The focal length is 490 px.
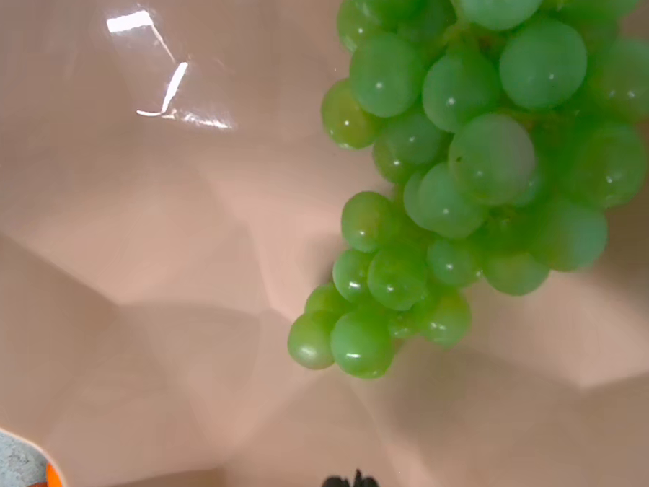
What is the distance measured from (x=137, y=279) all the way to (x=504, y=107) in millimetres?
143

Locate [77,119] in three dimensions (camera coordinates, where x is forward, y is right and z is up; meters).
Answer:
(0.173, -0.086, 0.041)

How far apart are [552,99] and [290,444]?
0.454 ft

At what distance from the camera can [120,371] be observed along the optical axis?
18.1cm

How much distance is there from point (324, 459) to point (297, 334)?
1.90 inches

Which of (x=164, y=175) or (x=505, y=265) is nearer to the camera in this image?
(x=505, y=265)

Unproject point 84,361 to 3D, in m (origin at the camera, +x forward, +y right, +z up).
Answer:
(0.177, -0.084, -0.039)

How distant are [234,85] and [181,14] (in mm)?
29

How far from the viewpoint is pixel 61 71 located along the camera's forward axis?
6.53 inches

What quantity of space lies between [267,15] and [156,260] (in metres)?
0.095

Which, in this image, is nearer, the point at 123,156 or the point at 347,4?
the point at 347,4

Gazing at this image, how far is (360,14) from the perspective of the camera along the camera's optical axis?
131 mm

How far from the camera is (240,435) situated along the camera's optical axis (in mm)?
183

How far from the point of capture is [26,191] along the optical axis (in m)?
0.171

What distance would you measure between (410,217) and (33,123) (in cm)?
13.0

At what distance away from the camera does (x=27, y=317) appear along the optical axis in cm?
17.1

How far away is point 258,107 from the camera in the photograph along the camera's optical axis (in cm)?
18.6

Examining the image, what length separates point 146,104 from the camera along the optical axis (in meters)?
0.182

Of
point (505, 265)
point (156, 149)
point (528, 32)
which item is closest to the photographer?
point (528, 32)

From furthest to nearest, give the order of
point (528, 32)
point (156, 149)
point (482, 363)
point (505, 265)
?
point (156, 149)
point (482, 363)
point (505, 265)
point (528, 32)

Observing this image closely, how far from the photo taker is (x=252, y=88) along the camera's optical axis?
0.183 meters

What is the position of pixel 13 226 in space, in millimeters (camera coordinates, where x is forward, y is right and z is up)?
(170, -105, 6)

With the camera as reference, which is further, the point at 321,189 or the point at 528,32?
the point at 321,189
